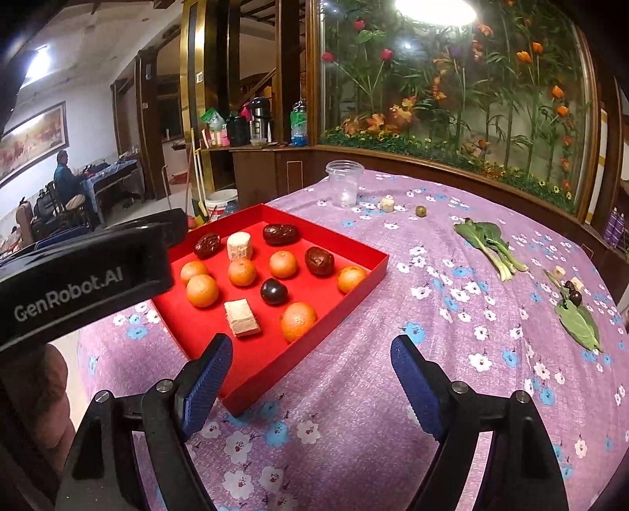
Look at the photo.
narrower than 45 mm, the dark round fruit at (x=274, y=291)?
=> yes
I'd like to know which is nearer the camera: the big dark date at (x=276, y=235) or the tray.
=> the tray
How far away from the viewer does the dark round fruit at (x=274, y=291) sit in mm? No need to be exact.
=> 242 mm
